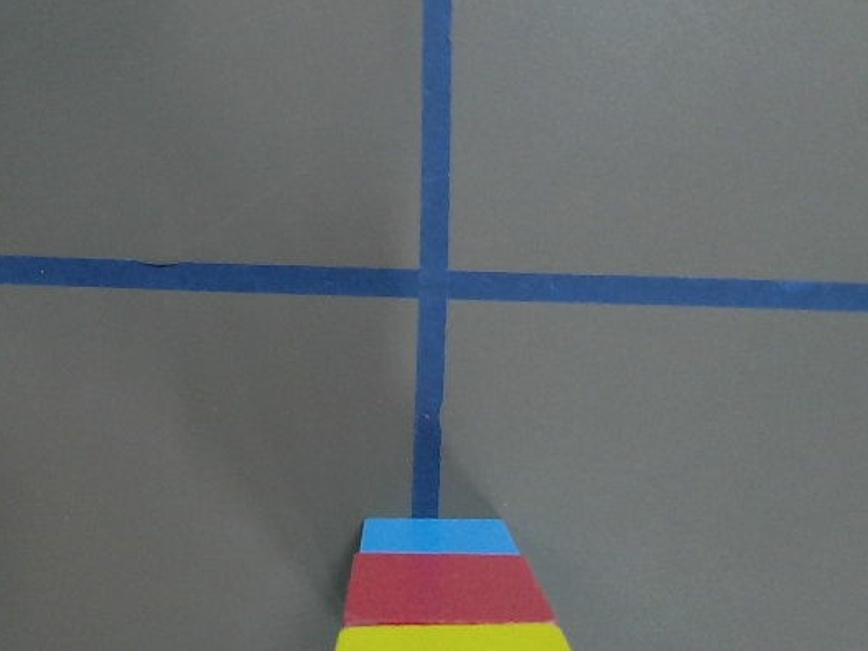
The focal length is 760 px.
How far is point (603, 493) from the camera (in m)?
0.27
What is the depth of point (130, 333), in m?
0.27
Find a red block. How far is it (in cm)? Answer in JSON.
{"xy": [396, 587], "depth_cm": 20.3}
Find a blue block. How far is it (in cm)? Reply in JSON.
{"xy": [386, 534], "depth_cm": 25.2}
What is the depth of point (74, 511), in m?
0.28
